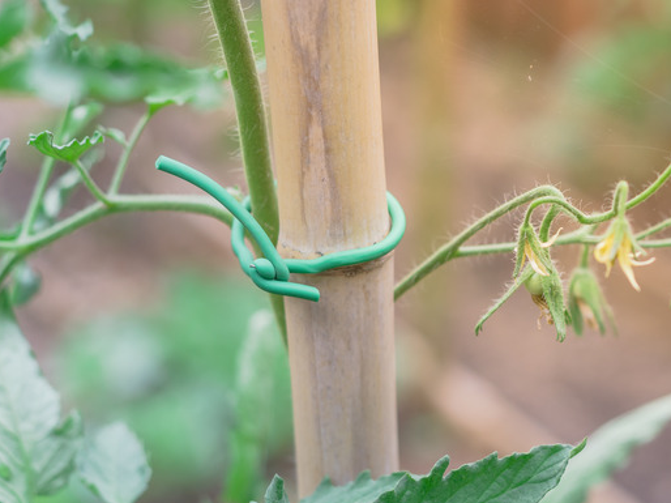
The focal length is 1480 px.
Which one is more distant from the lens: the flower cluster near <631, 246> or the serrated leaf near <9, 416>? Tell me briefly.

The serrated leaf is the more distant one.

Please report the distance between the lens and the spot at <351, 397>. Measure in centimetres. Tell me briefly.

Maybe 36.3 centimeters.

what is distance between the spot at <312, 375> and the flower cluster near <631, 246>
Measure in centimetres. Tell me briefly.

Approximately 8.3 centimeters.

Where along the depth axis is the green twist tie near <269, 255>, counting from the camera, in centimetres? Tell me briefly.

Its depth is about 34.0 centimeters.

